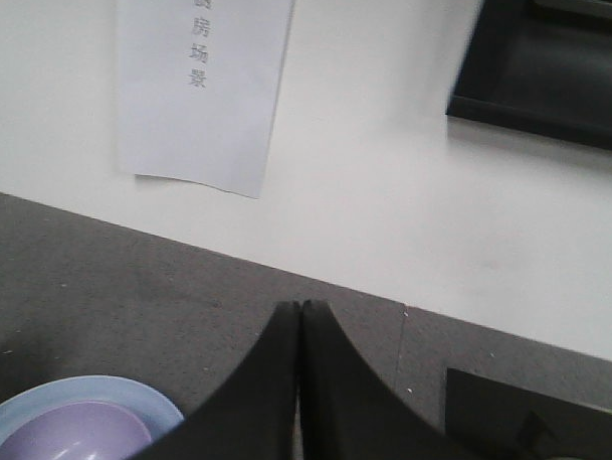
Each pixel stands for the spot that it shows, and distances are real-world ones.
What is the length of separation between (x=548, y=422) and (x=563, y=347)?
151 millimetres

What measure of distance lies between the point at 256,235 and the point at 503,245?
1.125ft

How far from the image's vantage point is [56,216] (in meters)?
0.802

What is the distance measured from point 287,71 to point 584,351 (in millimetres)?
550

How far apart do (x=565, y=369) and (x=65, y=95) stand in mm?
778

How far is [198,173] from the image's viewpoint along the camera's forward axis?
0.710 metres

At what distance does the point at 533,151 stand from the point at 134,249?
56.6cm

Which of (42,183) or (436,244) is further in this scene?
(42,183)

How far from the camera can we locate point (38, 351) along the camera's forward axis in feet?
1.913

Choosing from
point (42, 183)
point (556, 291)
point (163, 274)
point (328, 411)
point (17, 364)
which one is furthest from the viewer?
point (42, 183)

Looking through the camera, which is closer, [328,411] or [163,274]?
[328,411]

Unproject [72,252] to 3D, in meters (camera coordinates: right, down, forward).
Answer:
(-0.342, 0.032, 0.738)

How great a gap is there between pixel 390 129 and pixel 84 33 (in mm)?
418

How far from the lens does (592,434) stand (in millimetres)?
581

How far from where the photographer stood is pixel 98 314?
644 millimetres

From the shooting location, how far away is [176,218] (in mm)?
769

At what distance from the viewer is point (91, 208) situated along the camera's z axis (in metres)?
0.802

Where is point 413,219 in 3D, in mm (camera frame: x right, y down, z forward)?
(143, -13, 664)

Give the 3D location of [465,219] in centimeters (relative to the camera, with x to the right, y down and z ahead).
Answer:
(20.5, -1.3, 64.4)

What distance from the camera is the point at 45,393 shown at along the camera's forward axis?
0.507 m

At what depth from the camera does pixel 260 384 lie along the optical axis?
81mm

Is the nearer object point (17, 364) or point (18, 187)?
point (17, 364)

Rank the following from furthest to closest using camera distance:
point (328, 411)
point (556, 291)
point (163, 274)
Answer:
1. point (163, 274)
2. point (556, 291)
3. point (328, 411)
